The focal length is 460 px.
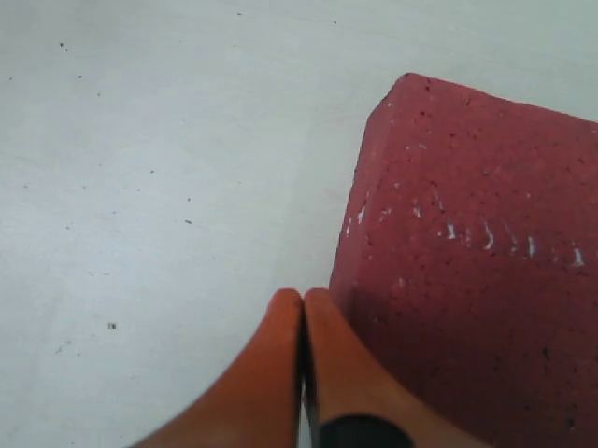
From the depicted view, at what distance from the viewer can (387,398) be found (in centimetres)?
7.0

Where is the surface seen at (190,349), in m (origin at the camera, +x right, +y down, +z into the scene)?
(-0.041, 0.056, 0.177)

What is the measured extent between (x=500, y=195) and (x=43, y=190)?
0.164m

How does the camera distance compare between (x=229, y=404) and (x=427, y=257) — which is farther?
(x=427, y=257)

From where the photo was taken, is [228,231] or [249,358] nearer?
[249,358]

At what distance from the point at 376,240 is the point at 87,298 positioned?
4.61 inches

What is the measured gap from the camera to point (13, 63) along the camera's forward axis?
0.186 m

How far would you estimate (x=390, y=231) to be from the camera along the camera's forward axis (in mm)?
125

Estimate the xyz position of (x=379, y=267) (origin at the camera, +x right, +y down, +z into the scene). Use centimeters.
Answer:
(2.2, 1.7, 12.3)

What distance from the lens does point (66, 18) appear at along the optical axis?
0.190 meters

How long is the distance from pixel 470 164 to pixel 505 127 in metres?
0.015

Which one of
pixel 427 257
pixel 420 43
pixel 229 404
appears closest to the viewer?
pixel 229 404

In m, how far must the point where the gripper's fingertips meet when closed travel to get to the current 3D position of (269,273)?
0.065

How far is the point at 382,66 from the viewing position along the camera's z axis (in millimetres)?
198

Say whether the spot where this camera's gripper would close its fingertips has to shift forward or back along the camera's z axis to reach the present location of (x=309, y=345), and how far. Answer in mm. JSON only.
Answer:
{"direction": "back", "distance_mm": 28}

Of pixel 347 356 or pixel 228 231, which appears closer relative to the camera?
pixel 347 356

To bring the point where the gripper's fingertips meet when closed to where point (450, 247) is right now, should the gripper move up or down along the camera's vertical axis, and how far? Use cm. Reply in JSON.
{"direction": "up", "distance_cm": 2.0}

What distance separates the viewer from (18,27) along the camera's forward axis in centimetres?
18.8

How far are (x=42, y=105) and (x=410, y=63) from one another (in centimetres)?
15.2

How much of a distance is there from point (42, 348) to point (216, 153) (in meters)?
0.098

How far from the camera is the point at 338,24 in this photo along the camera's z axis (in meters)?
0.199

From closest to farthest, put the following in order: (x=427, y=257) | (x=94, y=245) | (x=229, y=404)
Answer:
(x=229, y=404)
(x=427, y=257)
(x=94, y=245)

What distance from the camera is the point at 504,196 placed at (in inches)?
5.02

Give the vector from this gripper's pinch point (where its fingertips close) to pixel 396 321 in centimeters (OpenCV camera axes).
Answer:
(2.4, -0.1, 0.1)

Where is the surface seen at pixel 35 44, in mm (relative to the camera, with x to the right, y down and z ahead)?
(-106, -64, 188)

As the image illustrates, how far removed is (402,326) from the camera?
120 millimetres

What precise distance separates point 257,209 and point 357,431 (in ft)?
0.429
